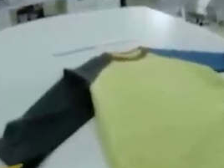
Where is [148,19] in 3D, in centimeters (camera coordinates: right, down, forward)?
(18.7, -34.4, 88.7)

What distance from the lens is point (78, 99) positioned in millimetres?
336

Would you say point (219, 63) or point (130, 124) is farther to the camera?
point (219, 63)

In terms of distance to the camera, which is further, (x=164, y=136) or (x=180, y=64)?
(x=180, y=64)

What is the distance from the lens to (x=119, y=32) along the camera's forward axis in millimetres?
690

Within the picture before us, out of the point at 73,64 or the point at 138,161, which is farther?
the point at 73,64

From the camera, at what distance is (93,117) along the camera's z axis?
11.98 inches

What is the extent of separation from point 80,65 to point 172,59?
0.251m

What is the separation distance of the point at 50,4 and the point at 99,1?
2568 millimetres

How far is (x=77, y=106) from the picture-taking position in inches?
12.69

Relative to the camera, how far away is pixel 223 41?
0.667m

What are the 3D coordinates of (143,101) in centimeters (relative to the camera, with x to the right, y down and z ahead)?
(5.9, 3.3, 32.9)

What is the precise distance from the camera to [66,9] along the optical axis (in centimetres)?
223.9

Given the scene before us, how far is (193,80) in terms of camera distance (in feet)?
1.275

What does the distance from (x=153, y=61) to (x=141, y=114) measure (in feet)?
0.680

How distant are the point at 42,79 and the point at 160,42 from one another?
16.42 inches

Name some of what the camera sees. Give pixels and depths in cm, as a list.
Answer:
- garment (176, 119): 28.8 cm

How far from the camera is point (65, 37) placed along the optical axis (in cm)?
66.0
